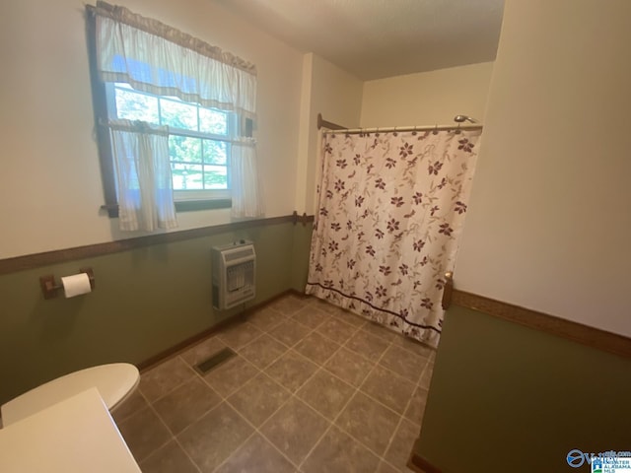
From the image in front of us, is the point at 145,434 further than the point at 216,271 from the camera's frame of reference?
No

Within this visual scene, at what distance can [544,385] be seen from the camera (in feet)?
3.06

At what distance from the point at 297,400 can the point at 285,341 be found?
558mm

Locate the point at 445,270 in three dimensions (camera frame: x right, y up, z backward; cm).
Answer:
(101, -27, -200)

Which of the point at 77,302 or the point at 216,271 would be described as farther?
the point at 216,271

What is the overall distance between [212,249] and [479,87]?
8.70 ft

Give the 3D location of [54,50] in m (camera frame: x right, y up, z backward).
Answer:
(-1.15, 0.82, -1.13)

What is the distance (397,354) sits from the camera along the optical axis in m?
2.02

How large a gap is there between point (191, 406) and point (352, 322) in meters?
1.42

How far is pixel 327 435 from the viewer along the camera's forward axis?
136 cm

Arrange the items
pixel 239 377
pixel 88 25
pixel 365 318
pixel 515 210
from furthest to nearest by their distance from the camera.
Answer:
pixel 365 318
pixel 239 377
pixel 88 25
pixel 515 210

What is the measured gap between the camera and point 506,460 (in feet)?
3.40

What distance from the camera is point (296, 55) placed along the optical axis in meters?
2.22

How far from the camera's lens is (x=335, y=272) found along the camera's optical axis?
8.58 feet

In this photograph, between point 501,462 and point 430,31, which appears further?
point 430,31

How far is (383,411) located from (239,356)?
3.40 ft

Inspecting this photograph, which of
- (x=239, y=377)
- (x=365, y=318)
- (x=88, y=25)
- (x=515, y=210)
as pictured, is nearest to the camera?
(x=515, y=210)

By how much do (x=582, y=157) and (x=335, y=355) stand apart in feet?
5.79

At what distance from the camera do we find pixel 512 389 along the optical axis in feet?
3.25

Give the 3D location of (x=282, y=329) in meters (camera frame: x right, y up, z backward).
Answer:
(-0.29, -0.81, -2.22)

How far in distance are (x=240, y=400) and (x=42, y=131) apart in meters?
1.68

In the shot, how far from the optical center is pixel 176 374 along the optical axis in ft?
5.53

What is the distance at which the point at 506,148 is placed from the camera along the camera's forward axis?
2.91 ft
